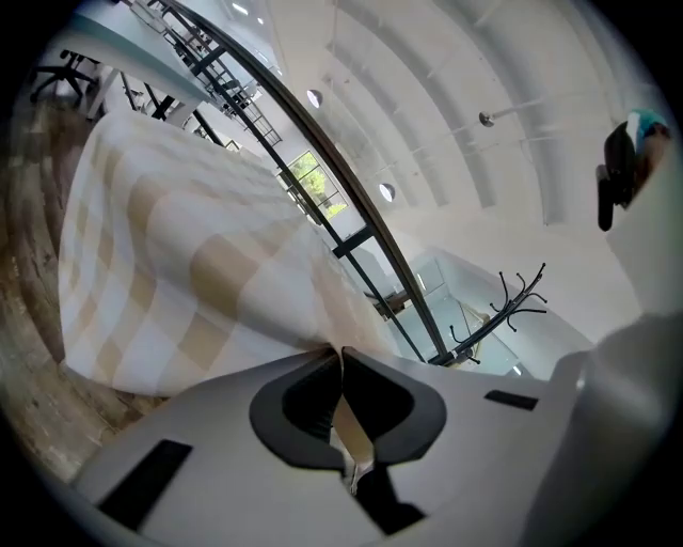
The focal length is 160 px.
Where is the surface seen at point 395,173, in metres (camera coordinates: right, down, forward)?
(1.682, -2.962, 4.360)

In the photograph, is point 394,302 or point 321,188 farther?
point 321,188

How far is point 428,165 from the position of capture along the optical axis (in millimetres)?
3222

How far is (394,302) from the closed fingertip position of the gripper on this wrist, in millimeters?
2735

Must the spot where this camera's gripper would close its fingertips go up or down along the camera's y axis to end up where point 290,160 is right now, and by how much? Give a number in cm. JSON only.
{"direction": "up", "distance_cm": 446.9}

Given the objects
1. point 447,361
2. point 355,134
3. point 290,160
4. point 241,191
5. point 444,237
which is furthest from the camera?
point 290,160

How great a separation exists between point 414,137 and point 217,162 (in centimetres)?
444.5

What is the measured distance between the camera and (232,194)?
18.9 cm

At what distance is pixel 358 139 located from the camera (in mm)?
4389

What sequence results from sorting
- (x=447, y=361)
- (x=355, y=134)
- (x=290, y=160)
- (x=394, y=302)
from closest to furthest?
(x=447, y=361)
(x=394, y=302)
(x=355, y=134)
(x=290, y=160)

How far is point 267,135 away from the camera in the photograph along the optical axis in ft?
16.17

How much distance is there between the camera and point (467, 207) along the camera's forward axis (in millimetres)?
3046

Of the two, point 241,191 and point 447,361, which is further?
point 447,361

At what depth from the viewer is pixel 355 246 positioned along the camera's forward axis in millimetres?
791

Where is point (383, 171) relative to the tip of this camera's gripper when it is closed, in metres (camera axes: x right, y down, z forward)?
(1.410, -3.294, 4.593)

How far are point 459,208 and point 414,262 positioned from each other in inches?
69.48

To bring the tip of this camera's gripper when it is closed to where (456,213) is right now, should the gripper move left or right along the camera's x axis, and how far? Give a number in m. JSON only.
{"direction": "right", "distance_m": 2.744}

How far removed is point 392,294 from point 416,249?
1.46 metres

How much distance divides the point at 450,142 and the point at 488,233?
193.4cm

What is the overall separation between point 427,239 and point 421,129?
2.50 m

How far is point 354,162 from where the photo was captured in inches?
216.46

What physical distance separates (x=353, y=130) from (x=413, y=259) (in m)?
4.42

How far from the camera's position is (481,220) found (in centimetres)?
250.4

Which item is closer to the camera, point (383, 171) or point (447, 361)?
point (447, 361)

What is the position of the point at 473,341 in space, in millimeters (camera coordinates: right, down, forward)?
(713, 380, 680)

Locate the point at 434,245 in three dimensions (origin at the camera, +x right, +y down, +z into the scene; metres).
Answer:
(1.984, -0.533, 3.086)

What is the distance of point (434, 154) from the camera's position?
285.6 cm
